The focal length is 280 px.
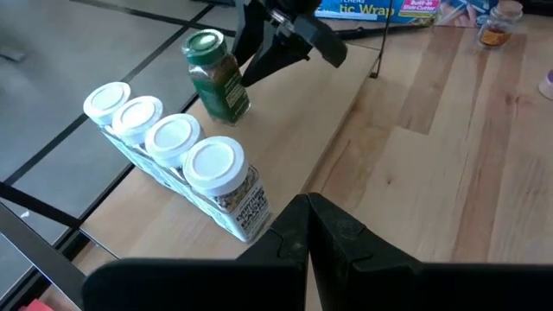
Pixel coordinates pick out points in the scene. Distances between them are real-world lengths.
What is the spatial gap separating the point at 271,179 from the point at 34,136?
79.24 inches

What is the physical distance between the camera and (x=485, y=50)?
438 mm

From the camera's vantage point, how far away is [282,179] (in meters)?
0.305

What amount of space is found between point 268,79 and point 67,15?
10.304 ft

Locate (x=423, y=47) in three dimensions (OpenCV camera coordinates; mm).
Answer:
(242, -184, 462)

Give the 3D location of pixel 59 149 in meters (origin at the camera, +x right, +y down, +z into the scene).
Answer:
(-1.249, -0.043, 1.576)

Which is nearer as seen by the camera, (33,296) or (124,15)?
(33,296)

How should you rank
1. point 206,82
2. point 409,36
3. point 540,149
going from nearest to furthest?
point 206,82, point 540,149, point 409,36

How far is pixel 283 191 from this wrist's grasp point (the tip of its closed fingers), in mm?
187

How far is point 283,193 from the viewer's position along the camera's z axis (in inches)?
11.58

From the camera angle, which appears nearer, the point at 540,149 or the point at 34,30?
the point at 540,149

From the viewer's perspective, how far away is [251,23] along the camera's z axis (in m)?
0.316

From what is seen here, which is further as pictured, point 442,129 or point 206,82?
point 442,129

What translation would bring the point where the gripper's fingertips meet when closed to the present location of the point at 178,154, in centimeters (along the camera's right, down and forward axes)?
(-8.3, -2.1, 9.5)

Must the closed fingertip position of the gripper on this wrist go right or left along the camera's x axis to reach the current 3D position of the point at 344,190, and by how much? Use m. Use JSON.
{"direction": "right", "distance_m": 0.069}

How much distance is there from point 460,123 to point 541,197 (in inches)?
4.67

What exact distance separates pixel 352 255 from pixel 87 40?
9.475ft

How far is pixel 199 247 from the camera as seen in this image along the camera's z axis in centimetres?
27.4

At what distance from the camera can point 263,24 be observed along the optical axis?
323 mm

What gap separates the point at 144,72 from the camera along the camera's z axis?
6.206ft

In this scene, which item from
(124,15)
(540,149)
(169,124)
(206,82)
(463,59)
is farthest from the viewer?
(124,15)

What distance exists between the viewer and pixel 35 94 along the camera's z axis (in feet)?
6.319

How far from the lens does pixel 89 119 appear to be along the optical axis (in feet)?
5.546

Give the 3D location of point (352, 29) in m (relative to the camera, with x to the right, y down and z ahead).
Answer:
(0.136, -0.233, 0.507)

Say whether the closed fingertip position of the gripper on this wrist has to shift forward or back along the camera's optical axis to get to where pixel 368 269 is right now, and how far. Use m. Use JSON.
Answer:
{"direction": "back", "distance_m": 0.056}

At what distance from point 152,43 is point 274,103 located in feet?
6.969

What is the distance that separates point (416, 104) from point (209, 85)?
0.287 m
